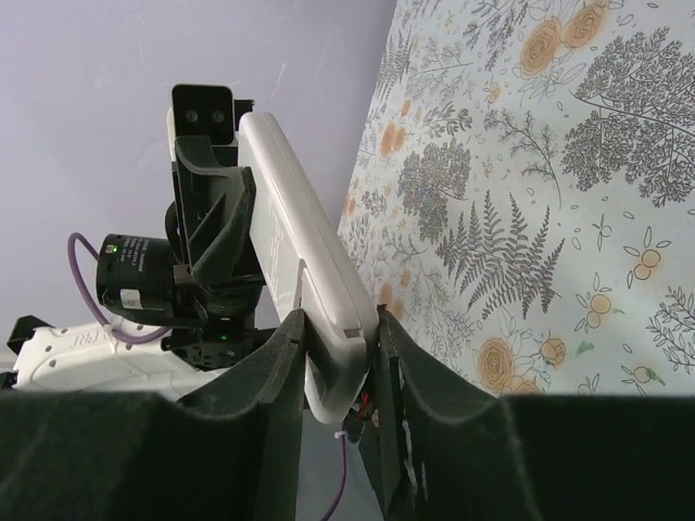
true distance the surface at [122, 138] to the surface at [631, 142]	65.2 centimeters
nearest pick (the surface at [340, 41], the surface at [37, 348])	the surface at [37, 348]
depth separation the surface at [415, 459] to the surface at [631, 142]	16.9 centimeters
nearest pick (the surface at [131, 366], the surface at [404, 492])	the surface at [404, 492]
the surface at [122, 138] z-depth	63.7 centimeters
